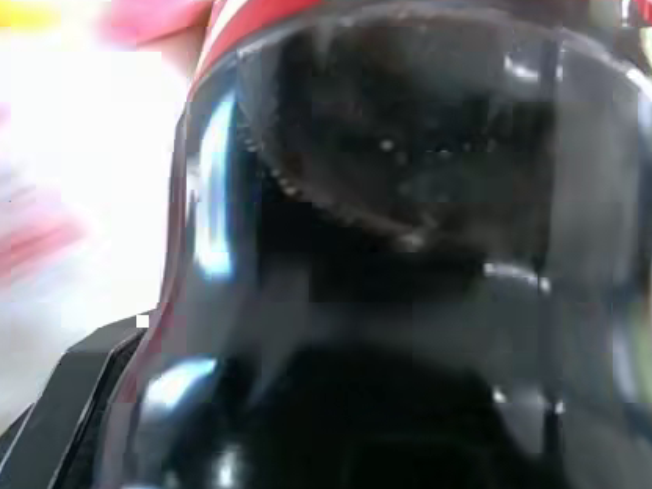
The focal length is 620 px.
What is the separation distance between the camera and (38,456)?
0.198ft

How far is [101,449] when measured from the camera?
0.199ft

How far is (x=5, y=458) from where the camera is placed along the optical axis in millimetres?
60

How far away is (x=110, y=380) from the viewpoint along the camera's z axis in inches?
2.70
